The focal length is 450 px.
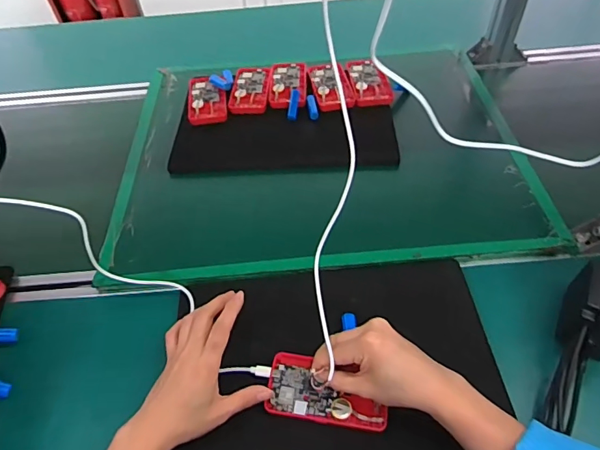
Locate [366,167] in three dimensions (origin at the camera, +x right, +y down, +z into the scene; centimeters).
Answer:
(10.2, -8.8, 68.1)

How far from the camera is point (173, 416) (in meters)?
0.41

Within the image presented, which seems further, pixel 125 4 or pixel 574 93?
pixel 125 4

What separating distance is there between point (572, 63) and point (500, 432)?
2.167ft

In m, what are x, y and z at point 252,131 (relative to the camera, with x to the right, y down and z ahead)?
(-0.077, -0.152, 0.729)

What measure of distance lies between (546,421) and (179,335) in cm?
37.0

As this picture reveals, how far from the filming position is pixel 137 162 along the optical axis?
696 millimetres

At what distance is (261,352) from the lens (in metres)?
0.51

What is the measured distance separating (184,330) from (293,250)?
0.663ft

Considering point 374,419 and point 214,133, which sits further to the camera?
point 214,133

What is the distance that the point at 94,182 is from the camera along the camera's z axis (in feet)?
2.74

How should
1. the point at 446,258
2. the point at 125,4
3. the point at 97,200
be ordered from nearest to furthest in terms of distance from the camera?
the point at 446,258
the point at 97,200
the point at 125,4

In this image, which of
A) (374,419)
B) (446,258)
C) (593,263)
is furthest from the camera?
(446,258)

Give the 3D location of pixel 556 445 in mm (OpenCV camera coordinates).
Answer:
(206, 177, 360)

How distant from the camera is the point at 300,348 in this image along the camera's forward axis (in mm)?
510

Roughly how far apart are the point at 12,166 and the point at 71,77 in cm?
57.9

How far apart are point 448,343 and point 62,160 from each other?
728 millimetres

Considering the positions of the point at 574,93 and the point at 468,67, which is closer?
the point at 574,93

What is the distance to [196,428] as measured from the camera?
412 mm

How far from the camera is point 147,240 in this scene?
0.61 meters

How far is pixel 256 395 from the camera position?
0.43 metres

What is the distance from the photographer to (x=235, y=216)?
2.123 feet

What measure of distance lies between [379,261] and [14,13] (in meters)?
2.46
